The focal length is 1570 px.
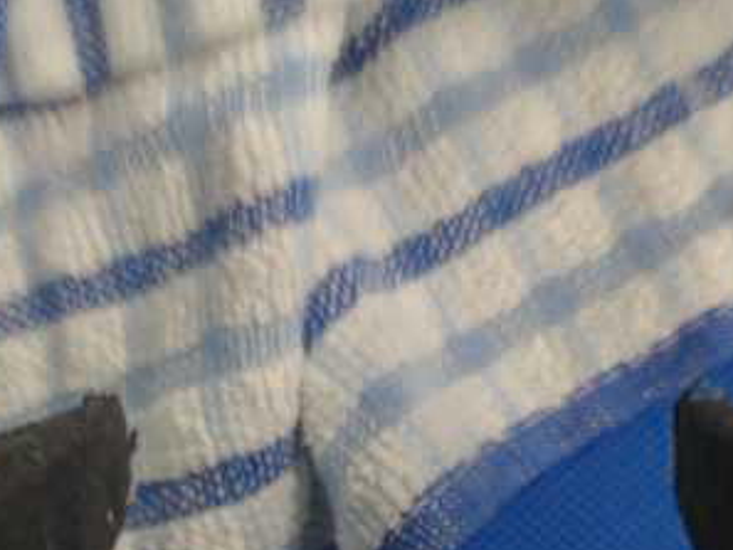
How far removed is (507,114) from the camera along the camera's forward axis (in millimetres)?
205

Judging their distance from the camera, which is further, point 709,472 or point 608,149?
point 608,149

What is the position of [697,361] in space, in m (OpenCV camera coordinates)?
(0.043, 0.011, 0.206)

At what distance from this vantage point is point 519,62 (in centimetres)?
20.5

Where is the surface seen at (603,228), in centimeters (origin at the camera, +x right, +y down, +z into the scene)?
(3.1, -0.6, 20.6)

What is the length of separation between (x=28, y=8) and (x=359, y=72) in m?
0.042

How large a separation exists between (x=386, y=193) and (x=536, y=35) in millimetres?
28

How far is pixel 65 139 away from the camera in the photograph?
7.73 inches

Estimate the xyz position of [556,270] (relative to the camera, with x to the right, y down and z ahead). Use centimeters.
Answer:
(2.5, -0.1, 20.5)

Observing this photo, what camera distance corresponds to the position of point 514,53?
0.674ft

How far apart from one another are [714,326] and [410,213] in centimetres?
4.3

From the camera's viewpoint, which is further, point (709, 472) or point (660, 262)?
point (660, 262)

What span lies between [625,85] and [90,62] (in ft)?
0.225

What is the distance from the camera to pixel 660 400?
204mm

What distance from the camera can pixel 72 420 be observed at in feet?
0.500

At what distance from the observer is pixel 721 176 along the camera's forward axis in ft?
0.683

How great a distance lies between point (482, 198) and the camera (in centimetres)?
20.5

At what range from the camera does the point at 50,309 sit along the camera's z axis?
195mm
